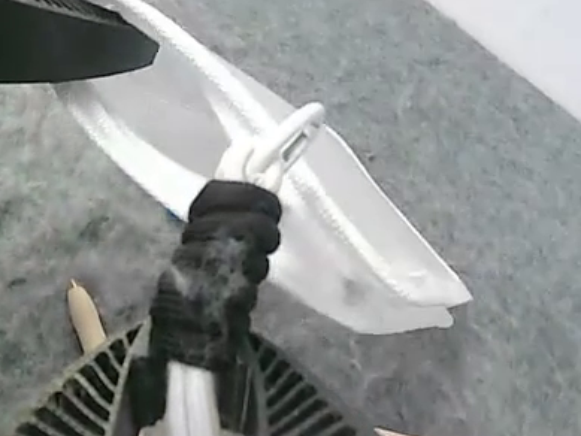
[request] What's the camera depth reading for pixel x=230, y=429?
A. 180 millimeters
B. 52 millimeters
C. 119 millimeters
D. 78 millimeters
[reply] C
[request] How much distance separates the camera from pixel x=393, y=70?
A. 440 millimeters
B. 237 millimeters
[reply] A
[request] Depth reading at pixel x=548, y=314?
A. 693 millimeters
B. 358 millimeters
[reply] B
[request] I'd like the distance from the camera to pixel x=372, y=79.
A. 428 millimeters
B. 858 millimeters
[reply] A
